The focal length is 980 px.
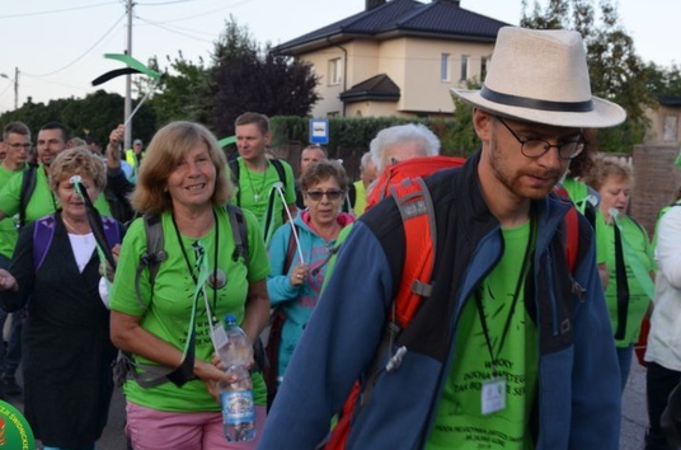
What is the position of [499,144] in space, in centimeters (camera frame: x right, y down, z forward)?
(40, -20, 242)

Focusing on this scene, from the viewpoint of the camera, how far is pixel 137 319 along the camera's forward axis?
408 cm

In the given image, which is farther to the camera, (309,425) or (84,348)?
(84,348)

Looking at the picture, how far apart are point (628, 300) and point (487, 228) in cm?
326

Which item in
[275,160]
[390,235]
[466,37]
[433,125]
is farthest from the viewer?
[466,37]

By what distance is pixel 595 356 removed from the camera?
2.54 m

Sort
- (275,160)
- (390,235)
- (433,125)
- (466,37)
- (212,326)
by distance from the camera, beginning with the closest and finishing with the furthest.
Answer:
(390,235) < (212,326) < (275,160) < (433,125) < (466,37)

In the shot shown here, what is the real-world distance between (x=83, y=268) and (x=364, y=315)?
301 centimetres

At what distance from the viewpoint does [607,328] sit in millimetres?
2582

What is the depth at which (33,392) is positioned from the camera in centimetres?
490

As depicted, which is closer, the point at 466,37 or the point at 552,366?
the point at 552,366

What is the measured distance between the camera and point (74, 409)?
15.7 feet

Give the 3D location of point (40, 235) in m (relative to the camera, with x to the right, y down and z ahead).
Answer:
(-1.53, 0.05, 5.07)

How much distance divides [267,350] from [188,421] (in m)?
1.73

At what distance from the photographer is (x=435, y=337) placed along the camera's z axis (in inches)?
91.0

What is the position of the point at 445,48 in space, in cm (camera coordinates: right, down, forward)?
(518, -870, 4792)

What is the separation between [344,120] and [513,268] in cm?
3843

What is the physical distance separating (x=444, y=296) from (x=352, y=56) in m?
48.3

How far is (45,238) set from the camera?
5.07m

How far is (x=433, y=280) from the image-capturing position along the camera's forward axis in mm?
2318

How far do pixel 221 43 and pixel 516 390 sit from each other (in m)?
51.8

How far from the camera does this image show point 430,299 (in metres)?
2.31

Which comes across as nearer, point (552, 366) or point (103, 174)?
point (552, 366)
